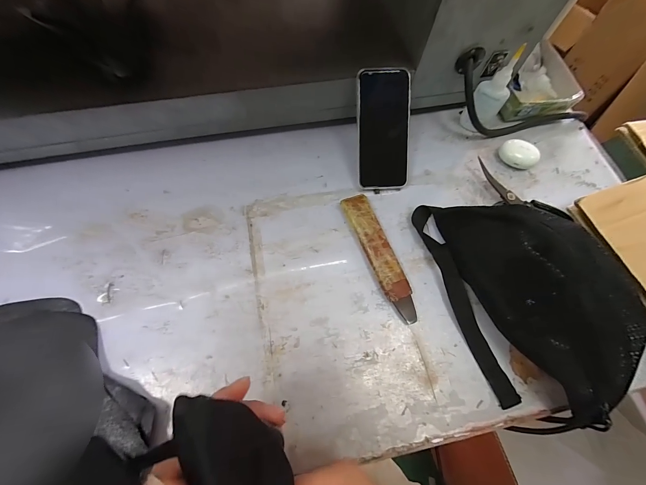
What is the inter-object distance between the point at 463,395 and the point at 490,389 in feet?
0.11

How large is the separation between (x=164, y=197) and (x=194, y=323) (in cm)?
19.6

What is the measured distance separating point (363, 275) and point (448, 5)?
34.2 centimetres

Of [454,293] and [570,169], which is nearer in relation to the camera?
[454,293]

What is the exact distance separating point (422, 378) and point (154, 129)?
491mm

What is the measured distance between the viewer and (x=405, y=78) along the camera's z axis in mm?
388

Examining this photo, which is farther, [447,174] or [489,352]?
[447,174]

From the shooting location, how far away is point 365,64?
392 millimetres

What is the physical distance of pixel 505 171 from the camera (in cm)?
45.1

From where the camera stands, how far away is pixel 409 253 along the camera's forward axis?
0.39 m

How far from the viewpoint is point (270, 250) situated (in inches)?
15.30

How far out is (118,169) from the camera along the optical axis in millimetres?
430

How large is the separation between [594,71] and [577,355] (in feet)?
5.76

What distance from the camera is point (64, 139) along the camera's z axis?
0.38 m

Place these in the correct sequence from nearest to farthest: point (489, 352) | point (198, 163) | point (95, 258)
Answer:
point (489, 352)
point (95, 258)
point (198, 163)

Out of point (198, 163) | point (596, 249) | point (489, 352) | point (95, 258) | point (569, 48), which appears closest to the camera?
point (596, 249)

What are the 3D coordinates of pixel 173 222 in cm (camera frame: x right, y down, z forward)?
(-21.5, -2.9, 39.8)

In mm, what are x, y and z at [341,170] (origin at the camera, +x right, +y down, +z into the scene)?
(29, -114, 442)

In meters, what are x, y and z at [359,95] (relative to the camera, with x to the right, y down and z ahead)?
(0.051, -0.208, 0.393)

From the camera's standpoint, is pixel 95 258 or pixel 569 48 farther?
pixel 569 48

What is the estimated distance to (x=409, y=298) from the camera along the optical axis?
0.36 m

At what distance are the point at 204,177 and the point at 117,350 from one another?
0.836ft

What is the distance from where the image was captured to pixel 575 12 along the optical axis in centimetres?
136.4
